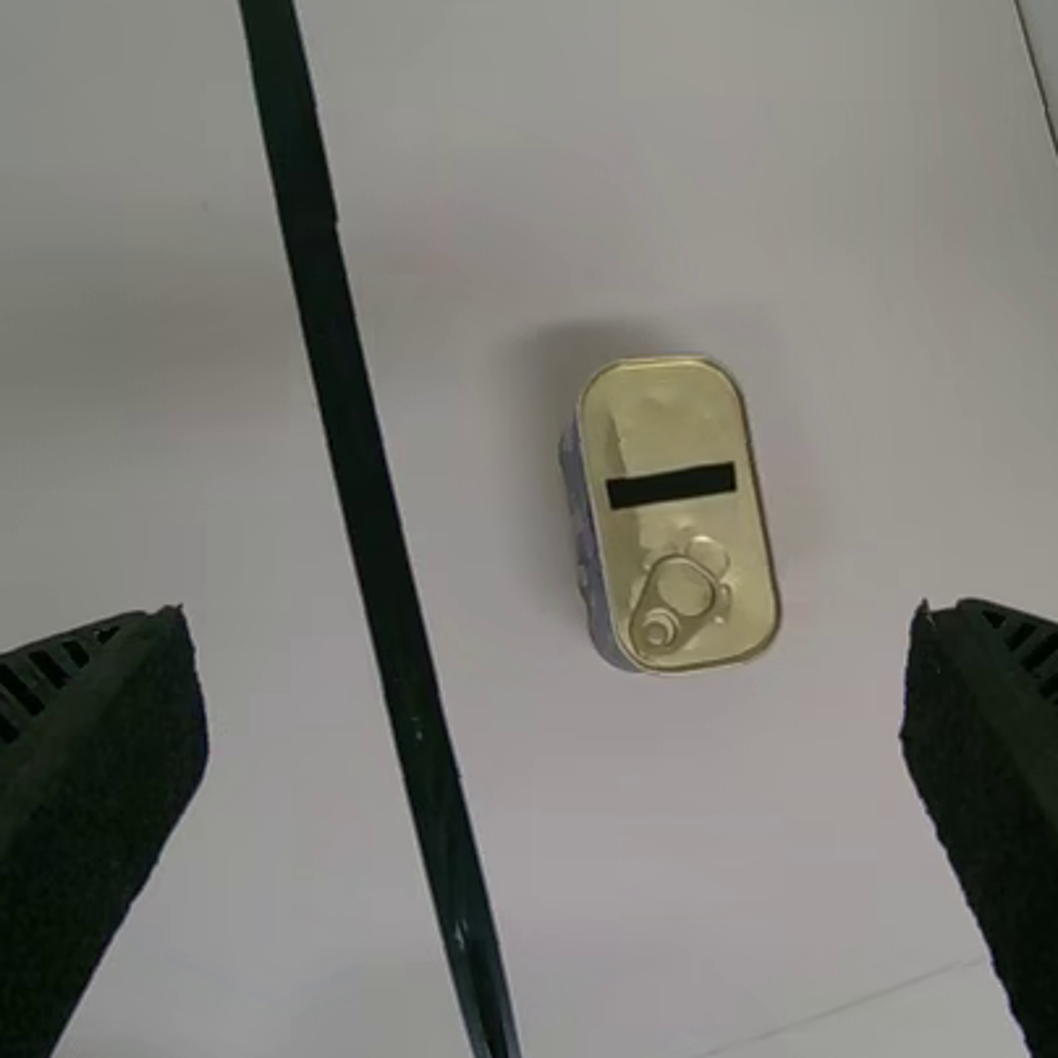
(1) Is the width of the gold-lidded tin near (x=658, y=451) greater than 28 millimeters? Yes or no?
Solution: Yes
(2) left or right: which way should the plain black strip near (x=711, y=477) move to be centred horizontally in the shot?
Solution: Left
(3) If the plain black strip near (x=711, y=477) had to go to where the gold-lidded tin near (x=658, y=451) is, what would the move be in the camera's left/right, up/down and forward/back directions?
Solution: 17 millimeters to the left, 8 millimeters up, 3 millimeters back
